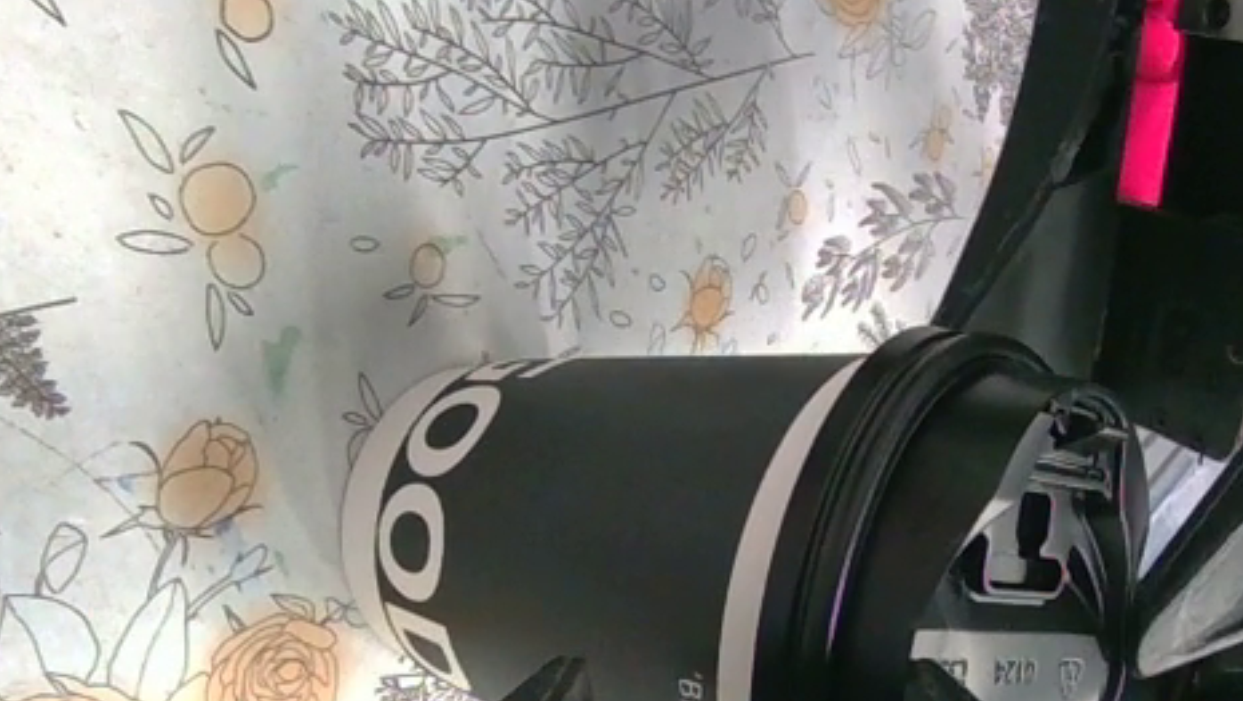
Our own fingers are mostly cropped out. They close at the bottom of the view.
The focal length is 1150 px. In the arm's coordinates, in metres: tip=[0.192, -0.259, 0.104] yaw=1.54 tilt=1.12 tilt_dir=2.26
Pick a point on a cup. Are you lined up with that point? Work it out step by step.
Cup: at (562, 552)
Spot straight below the gripper: (745, 668)
Offset right in the image ~ 0.005 m, ignoring height (the point only appears left of the landing spot because of the viewpoint)
Offset up in the image ~ 0.009 m
Image right, in the arm's axes = (cos(yaw), sin(yaw)) = (cos(1.54), sin(1.54)) = (0.031, 1.000)
Image up, in the arm's axes = (-sin(yaw), cos(yaw)) = (-1.000, 0.031)
Move = offset right * image right + offset up * image up = 0.005 * (0.031, 1.000) + 0.009 * (-1.000, 0.031) = (-0.009, 0.005) m
Target = tip + move = (0.192, -0.259) + (-0.009, 0.005) = (0.183, -0.254) m
Distance to move = sqrt((-0.009)**2 + 0.005**2) = 0.010 m
Lined up (within 0.02 m)? 0.010 < 0.02, so yes
